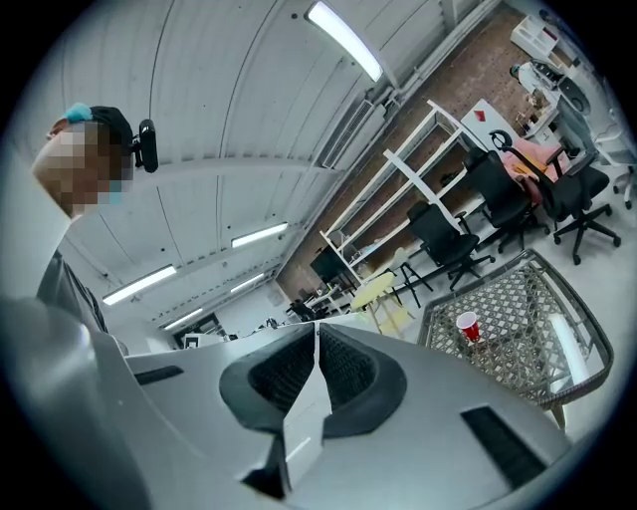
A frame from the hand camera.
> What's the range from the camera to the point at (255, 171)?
That's 171.3 cm.
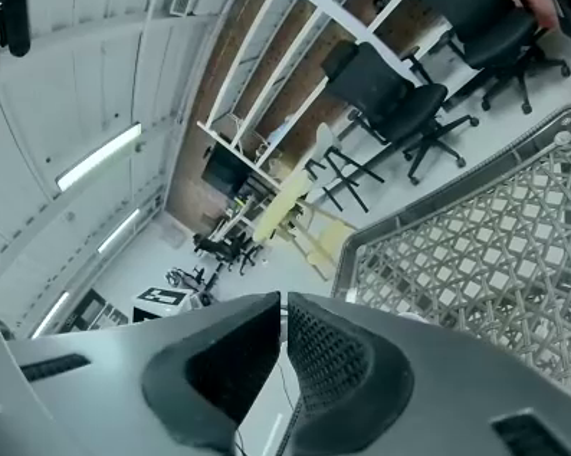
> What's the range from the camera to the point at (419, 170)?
That's 150.2 cm.
